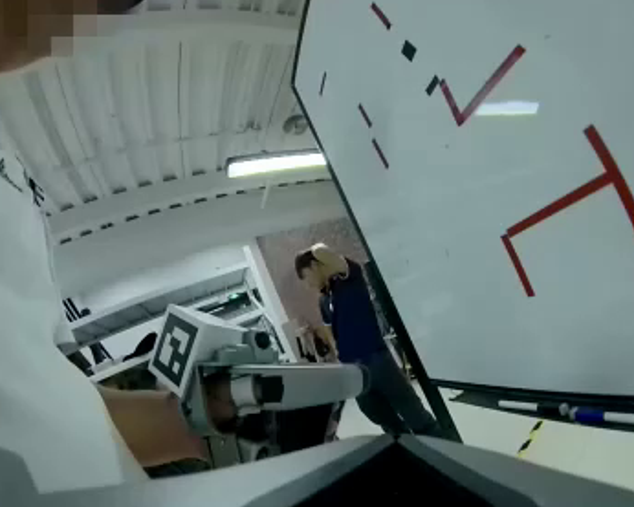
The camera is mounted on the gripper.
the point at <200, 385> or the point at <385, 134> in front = The point at <200, 385>
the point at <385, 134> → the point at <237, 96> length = 2096mm
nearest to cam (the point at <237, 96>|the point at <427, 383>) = The point at <427, 383>
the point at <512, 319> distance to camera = 285mm
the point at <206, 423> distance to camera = 187mm
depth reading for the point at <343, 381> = 182mm
